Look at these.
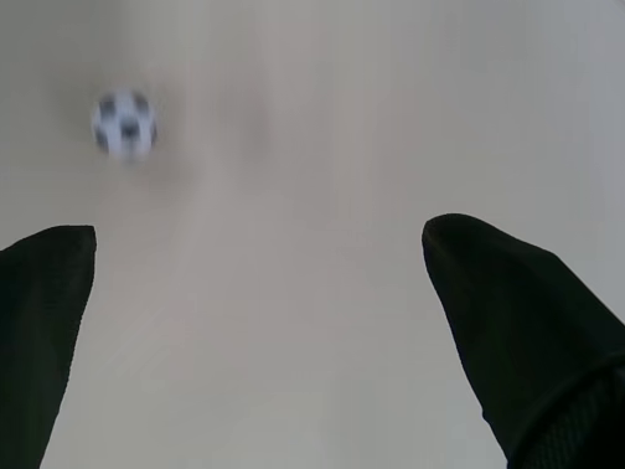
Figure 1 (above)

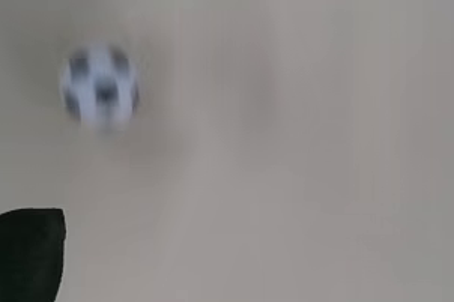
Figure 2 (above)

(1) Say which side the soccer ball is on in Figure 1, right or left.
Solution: left
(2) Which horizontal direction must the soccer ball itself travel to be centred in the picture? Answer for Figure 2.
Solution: right
